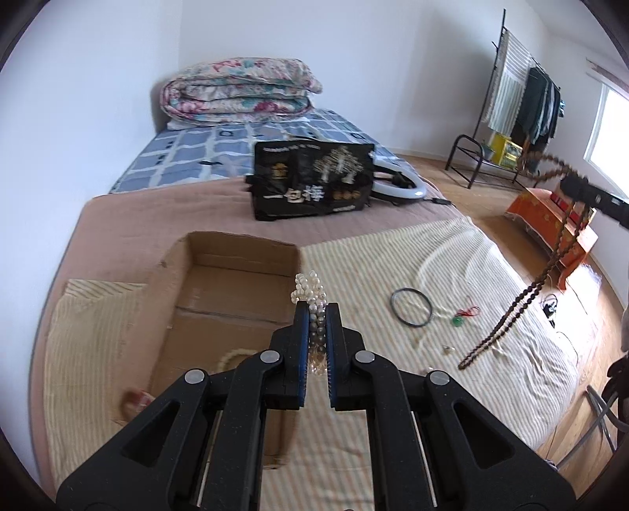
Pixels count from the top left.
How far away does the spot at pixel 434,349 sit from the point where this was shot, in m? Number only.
0.285
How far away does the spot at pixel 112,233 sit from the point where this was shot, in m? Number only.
0.350
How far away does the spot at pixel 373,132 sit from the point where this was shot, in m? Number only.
1.718
